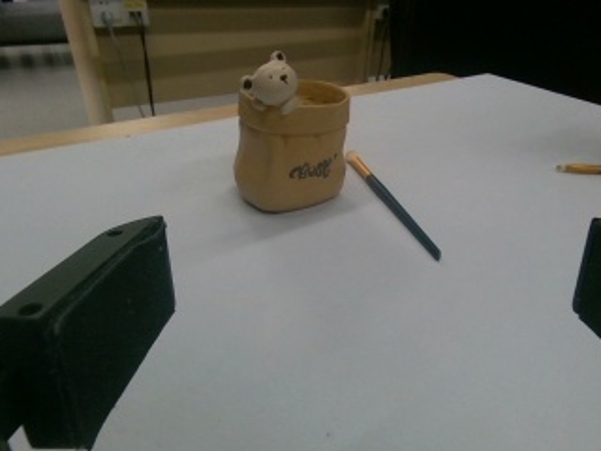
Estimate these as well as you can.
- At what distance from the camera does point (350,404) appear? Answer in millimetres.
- 172 millimetres
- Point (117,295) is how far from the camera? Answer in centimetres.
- 7.5 centimetres
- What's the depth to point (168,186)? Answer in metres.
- 0.321 metres
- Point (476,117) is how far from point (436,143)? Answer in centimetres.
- 11.6 centimetres
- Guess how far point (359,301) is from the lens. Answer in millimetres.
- 222 millimetres
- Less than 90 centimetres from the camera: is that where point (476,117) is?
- Yes
